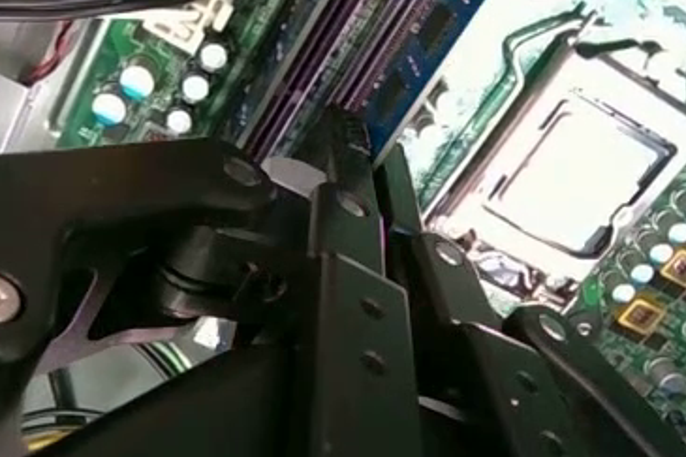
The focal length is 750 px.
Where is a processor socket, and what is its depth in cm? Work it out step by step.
Location: (592, 141)
Opposite edges: (498, 250), (643, 77)
Span in the image = sqrt((643 - 498)^2 + (250 - 77)^2) = 226 px
Actual span: about 5.5 cm
Depth = focal length * actual span / span in the image = 750 * 5.5 / 226 = 18.3 cm
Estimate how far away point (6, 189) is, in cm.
8.8
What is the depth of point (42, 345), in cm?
7.4
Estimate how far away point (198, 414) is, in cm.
7.9
